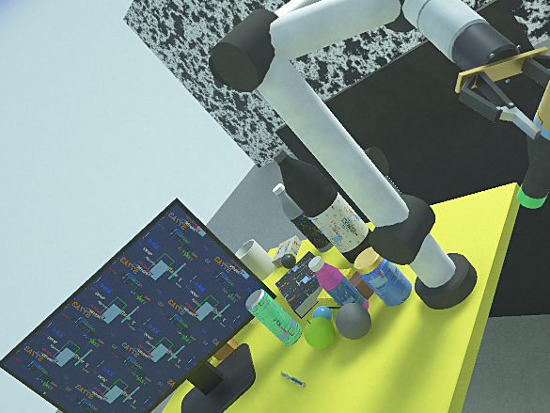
distance from the bottle at (323, 206) to the ball at (353, 321) is roughly 27.8 centimeters
Comparing how far the ball at (353, 321) and the can at (274, 317) are from the camera, the farther is the can.
From the viewpoint, the mug at (256, 259) is farther than the bottle at (323, 206) by approximately 34.3 centimeters.
Between the spot at pixel (463, 111) and the spot at pixel (347, 246), the one that lies farther from the camera is the spot at pixel (463, 111).
Depth-wise, of the spot at pixel (313, 252) and the spot at pixel (211, 293), the nearer is the spot at pixel (211, 293).
The camera sees the spot at pixel (283, 325) at a depth of 100.6 centimeters.
The distance from the camera to the spot at pixel (215, 289) is 103.4 centimeters.
The straight-line distance between the mug at (256, 259) and the can at (274, 317) is 38.6 centimeters.
